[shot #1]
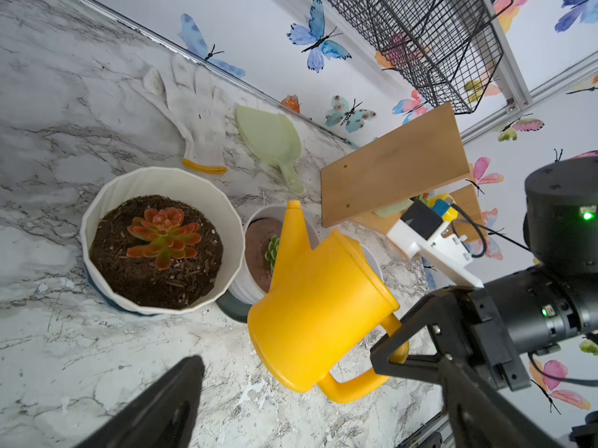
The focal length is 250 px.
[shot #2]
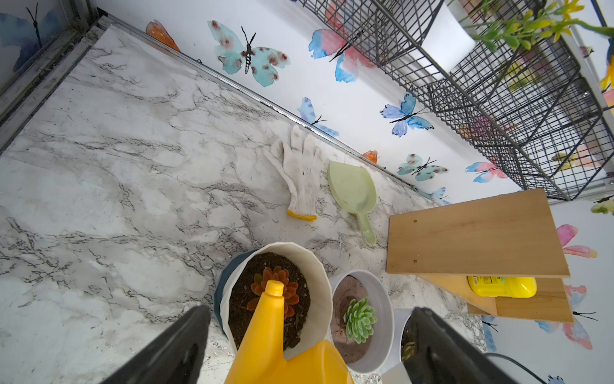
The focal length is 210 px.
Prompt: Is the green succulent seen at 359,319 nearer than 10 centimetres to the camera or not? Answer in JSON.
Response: {"answer": false}

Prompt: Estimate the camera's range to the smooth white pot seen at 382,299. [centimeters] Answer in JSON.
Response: {"answer_cm": 36.5}

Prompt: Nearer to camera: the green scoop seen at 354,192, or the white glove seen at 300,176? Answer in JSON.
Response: {"answer": "white glove"}

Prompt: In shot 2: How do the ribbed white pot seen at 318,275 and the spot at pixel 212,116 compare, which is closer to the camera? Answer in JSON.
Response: {"answer": "ribbed white pot seen at 318,275"}

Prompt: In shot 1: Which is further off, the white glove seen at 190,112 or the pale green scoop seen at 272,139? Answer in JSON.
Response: {"answer": "pale green scoop"}

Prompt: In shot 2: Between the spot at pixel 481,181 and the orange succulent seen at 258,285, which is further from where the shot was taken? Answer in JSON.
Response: {"answer": "spot at pixel 481,181"}

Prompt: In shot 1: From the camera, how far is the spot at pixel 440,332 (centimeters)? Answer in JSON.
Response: {"answer_cm": 18.5}

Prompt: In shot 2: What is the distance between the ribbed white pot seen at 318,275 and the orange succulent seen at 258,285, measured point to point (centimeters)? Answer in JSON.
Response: {"answer_cm": 8.5}

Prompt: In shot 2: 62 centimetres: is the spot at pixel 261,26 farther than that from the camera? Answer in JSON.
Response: {"answer": false}

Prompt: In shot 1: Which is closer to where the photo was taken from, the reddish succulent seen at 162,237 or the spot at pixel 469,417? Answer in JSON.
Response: {"answer": "spot at pixel 469,417"}

